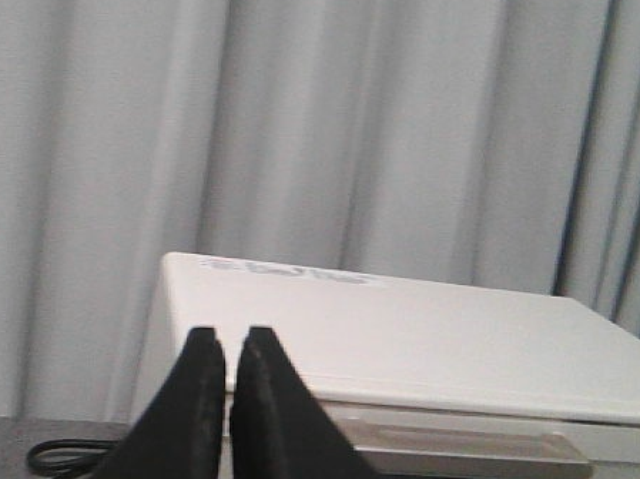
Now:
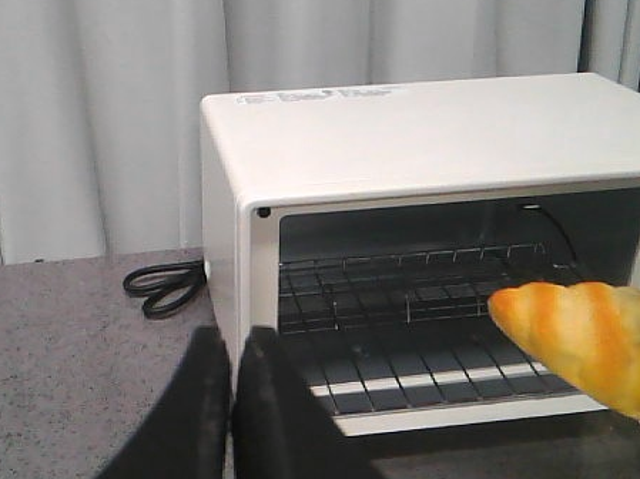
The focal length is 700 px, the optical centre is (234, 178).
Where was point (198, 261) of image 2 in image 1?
hidden
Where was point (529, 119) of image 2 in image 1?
[513, 338]
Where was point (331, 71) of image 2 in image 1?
[302, 253]
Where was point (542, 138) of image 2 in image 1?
[528, 362]
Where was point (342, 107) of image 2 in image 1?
[313, 289]
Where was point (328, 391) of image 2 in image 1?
out of view
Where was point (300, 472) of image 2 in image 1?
on the gripper
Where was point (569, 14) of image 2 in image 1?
[547, 240]
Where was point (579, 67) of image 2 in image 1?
[554, 295]
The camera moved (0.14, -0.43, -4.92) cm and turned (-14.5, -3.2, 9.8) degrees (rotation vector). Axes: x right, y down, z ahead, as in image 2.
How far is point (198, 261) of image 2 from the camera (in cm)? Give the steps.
Same point in image 1: hidden, so can't triangulate
Depth by eye ~ 69.6 cm
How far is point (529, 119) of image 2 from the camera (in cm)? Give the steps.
Same point in image 1: (513, 338)
Lens distortion: small
Without the rotation = (513, 338) rotated by (14.5, 3.2, -9.8) degrees = (563, 107)
Parallax in x = 563 - 529 = 34 px
Pixels from centre = 563 - 234 = 329 px
Depth = (focal length * move right - pixels from centre * move ahead) / parallax = (700 * 0.14 - 329 * (-4.92)) / 34 = (98 - (-1618.68)) / 34 = 1716.68 / 34 = 50.5 cm
